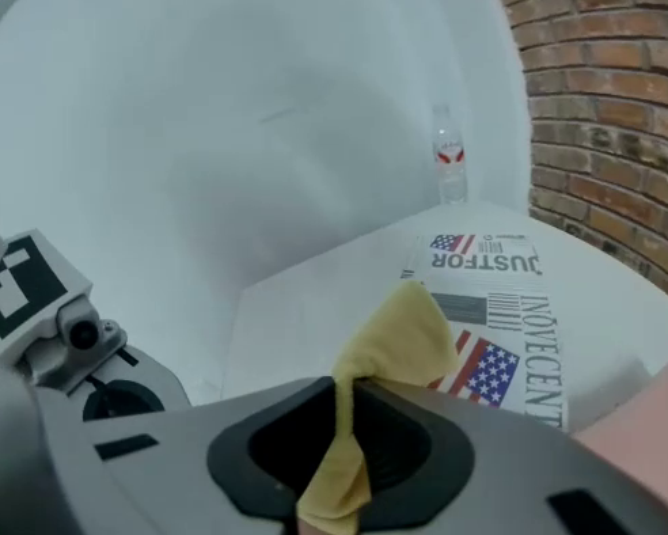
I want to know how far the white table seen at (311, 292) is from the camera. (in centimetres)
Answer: 34.7 centimetres
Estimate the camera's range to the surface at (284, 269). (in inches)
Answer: 19.4 inches
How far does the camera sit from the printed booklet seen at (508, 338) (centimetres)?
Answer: 13.5 centimetres
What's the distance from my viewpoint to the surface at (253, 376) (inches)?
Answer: 9.5 inches
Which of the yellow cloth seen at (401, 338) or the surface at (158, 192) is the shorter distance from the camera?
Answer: the yellow cloth seen at (401, 338)
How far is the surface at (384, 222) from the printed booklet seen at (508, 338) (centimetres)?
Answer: 37.3 centimetres
